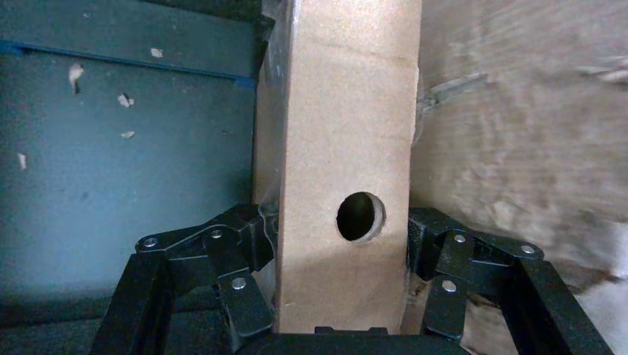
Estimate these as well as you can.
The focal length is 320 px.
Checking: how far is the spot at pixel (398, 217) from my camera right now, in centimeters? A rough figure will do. It's 13 cm away.
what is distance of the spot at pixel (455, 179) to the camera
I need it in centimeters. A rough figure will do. 14 cm or so.
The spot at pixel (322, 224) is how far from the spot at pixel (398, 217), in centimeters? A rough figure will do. The distance is about 3 cm.
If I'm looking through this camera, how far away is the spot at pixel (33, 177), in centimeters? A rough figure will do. Roughly 21 cm.
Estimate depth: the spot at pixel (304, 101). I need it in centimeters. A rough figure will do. Around 11 cm.
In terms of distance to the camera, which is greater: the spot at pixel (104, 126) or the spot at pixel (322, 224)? It's the spot at pixel (104, 126).
